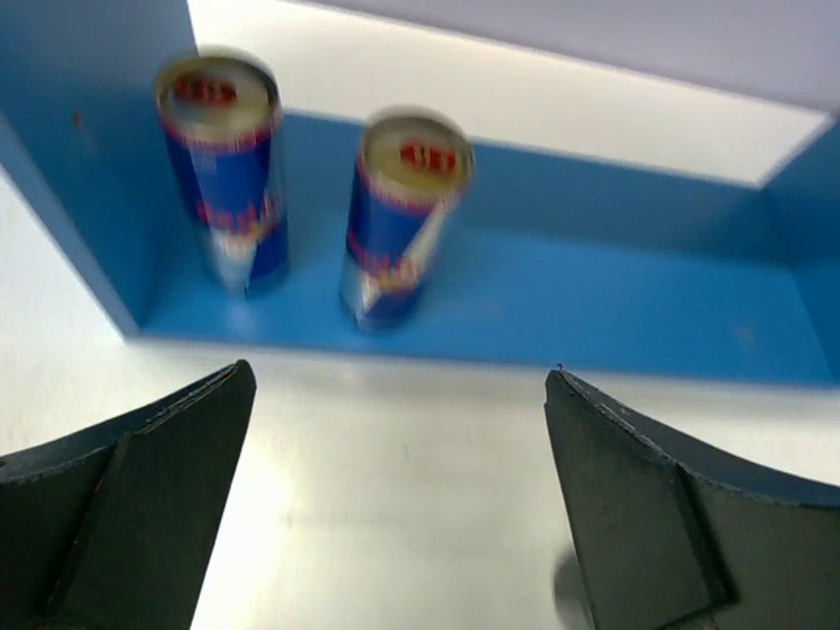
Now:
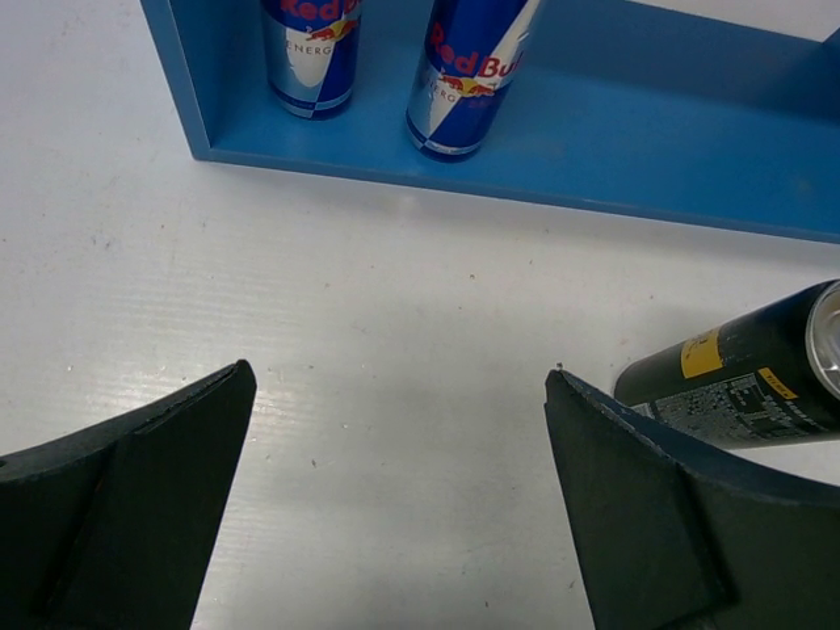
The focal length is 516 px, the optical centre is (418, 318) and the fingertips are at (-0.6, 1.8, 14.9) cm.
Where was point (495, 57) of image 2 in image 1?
[407, 257]
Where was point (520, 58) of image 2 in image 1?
[435, 252]
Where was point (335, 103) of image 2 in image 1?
[270, 278]
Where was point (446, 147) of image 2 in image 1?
[381, 320]
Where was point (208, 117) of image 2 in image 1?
[135, 303]
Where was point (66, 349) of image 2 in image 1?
out of view
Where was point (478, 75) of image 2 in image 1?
[394, 274]
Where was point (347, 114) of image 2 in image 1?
[284, 287]
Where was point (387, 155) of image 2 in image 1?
[325, 328]
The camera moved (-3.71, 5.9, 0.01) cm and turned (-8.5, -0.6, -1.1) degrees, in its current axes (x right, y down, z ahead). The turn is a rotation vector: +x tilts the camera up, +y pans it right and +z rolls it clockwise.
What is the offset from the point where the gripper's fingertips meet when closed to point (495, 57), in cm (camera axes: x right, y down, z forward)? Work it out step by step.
Same point in image 1: (407, 257)
Lens distortion: small
Corrected for the turn = (407, 257) rotated by (8.5, 0.6, 1.1) degrees = (414, 177)
Disparity in y = 177 - 57 = 120 px
Pixels from centre = 177 - 318 = -141 px
Depth = (focal length × move down - pixels from centre × move ahead) / disparity = (516 × 5.9 - (-141) × 0.01) / 120 = (3044.4 - (-1.41)) / 120 = 3045.81 / 120 = 25.4 cm
Right of the camera = (x - centre x) × depth / focal length = (495 - 418) × 25.4 / 516 = 3.8 cm
Down from the camera = (y - centre y) × depth / focal length = (57 - 318) × 25.4 / 516 = -12.8 cm
Offset = (right, down, depth) - fingertips = (3.8, -12.8, 25.4) - (-0.6, 1.8, 14.9) = (4.4, -14.6, 10.5) cm
Is that point where the fingertips would close? no
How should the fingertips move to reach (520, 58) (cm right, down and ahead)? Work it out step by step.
Same point in image 1: (435, 252)
Lens distortion: small
Corrected for the turn = (435, 252) rotated by (8.5, 0.6, 1.1) degrees = (443, 172)
Disparity in y = 172 - 58 = 114 px
Pixels from centre = 172 - 318 = -146 px
Depth = (focal length × move down - pixels from centre × move ahead) / disparity = (516 × 5.9 - (-146) × 0.01) / 114 = (3044.4 - (-1.46)) / 114 = 3045.86 / 114 = 26.7 cm
Right of the camera ≈ 5.4 cm
Down from the camera ≈ -13.6 cm
Offset = (right, down, depth) - fingertips = (5.4, -13.6, 26.7) - (-0.6, 1.8, 14.9) = (6.0, -15.4, 11.8) cm
Is that point where the fingertips would close? no
